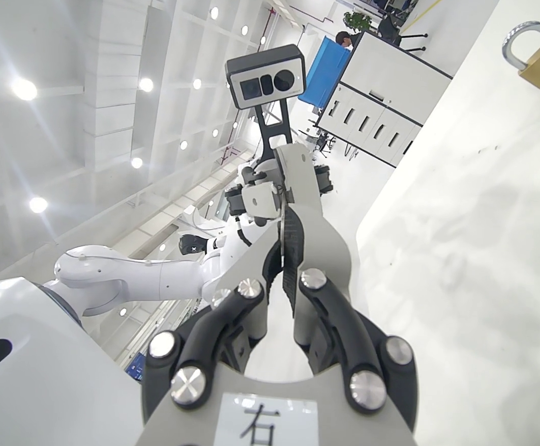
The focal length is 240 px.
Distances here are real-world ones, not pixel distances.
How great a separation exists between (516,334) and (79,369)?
49.0 cm

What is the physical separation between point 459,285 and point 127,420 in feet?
1.442

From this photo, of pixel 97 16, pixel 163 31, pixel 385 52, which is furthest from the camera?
pixel 163 31

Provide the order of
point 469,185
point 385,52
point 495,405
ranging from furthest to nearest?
1. point 385,52
2. point 469,185
3. point 495,405

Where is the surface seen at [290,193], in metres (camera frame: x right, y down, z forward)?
(0.017, -0.025, 0.195)

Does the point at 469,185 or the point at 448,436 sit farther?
the point at 469,185

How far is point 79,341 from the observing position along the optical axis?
350 millimetres

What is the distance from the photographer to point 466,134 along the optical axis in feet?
0.964

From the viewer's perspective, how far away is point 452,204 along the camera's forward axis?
0.267m

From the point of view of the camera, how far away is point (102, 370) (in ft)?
1.124

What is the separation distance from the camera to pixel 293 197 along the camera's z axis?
19.5cm

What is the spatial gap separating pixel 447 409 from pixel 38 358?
46.8cm

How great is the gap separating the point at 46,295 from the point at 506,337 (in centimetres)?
57.5

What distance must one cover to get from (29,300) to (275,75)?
47.4cm

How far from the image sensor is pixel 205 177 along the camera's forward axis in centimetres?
639.5

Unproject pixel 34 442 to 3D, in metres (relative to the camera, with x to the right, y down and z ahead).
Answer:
(-0.278, 0.261, 0.238)

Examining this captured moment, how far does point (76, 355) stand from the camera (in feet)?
1.085

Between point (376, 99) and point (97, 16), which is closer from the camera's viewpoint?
point (376, 99)

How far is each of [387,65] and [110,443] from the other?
6.751ft

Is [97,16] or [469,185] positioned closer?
[469,185]

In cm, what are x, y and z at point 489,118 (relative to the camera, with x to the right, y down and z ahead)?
(25.2, -12.0, 26.1)

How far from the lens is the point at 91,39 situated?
8.761ft

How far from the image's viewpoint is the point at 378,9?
168.23 inches
